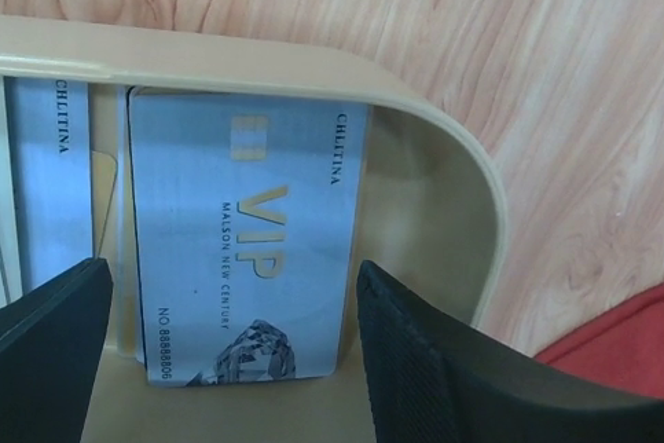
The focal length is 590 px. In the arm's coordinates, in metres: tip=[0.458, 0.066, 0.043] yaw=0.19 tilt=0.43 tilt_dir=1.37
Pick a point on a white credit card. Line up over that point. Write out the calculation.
White credit card: pixel (245, 157)
Going straight down, the gripper lands at: (224, 262)
Error right in the picture: about 0.006 m
Error up in the picture: about 0.029 m
Picture right, in the arm's axes = (cos(yaw), sin(yaw)) = (cos(0.19), sin(0.19)) = (0.982, 0.189)
Picture up, in the arm's axes = (-sin(yaw), cos(yaw)) = (-0.189, 0.982)
Move = error right * picture right + error up * picture up = 0.006 * (0.982, 0.189) + 0.029 * (-0.189, 0.982) = (0.000, 0.030) m
Goal = tip + move = (0.458, 0.066) + (0.000, 0.030) = (0.458, 0.096) m
Length of the move = sqrt(0.000^2 + 0.030^2) = 0.030 m
Lined up before the move (within 0.02 m)? 0.030 >= 0.02, so no
